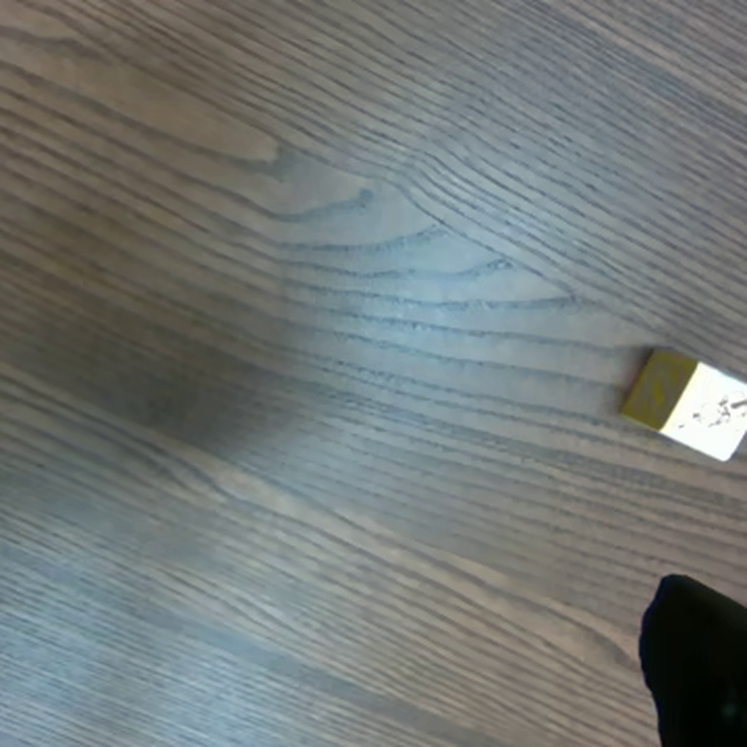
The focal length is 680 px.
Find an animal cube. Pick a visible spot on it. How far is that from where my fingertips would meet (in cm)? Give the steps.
Where the fingertips would meet: at (278, 614), depth ≈ 9.5 cm
Animal cube: at (689, 401), depth ≈ 25.0 cm
Ahead = object depth - fingertip depth = 25.0 - 9.5 = 15.5 cm
Right of the fingertips ≈ 15.2 cm
Down from the fingertips ≈ -2.4 cm
Distance = √(ahead² + right² + down²) = √(15.5² + 15.2² + (-2.4)²) = 21.8 cm
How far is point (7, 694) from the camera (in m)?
0.290
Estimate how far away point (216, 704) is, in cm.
29.7
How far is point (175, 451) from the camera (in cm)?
27.4
